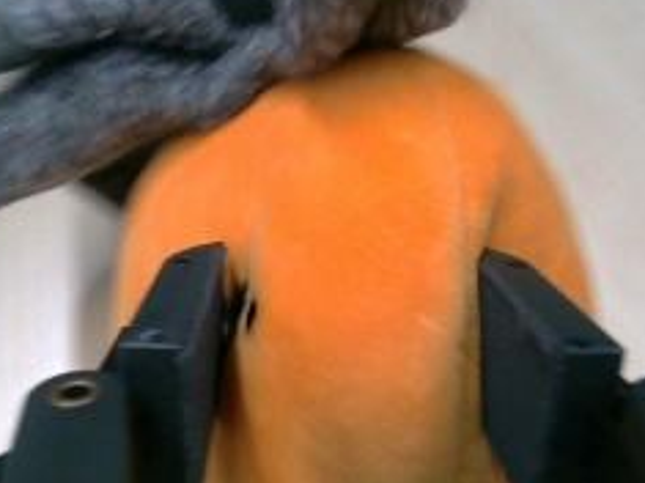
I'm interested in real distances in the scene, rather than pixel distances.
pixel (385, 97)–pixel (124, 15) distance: 58 mm
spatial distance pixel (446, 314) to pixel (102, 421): 49 mm
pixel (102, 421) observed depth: 60 mm
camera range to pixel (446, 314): 86 mm
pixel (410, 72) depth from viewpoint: 113 mm
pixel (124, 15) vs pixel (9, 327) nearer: pixel (124, 15)
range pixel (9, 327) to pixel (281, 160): 148 mm
